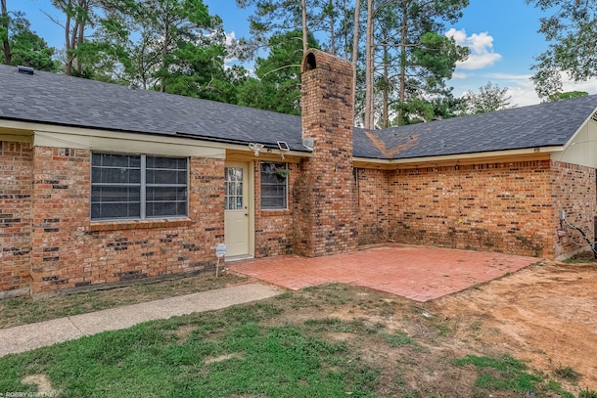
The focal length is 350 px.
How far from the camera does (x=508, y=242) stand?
9.35 meters

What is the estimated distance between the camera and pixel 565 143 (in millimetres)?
8033

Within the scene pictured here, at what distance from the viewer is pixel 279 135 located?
9.41 m

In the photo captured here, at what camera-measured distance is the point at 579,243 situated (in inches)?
395

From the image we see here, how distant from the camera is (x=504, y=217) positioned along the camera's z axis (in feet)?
30.9

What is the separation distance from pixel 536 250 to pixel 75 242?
1014 cm

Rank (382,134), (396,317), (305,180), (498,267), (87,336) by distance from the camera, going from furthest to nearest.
(382,134), (305,180), (498,267), (396,317), (87,336)

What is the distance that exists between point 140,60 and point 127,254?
1954cm

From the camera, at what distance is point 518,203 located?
9.21 m

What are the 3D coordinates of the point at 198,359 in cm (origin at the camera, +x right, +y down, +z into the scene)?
(-93, 149, 325)

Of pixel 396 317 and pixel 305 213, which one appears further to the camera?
pixel 305 213

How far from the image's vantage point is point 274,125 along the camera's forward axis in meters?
10.4

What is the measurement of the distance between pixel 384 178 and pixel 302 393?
32.5 ft

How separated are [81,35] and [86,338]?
23.5 meters

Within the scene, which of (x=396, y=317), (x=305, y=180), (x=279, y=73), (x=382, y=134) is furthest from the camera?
(x=279, y=73)

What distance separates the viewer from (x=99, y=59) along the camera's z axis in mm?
19911

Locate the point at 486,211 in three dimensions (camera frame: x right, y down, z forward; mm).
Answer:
(5235, 353, 9765)

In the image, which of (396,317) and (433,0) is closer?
(396,317)

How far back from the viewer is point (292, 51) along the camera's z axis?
20.8 m

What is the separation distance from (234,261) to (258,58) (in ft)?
54.6

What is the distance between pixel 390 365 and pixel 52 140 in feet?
18.9

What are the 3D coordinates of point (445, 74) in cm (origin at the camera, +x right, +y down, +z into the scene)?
(905, -764, 2154)

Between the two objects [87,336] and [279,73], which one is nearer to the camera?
[87,336]
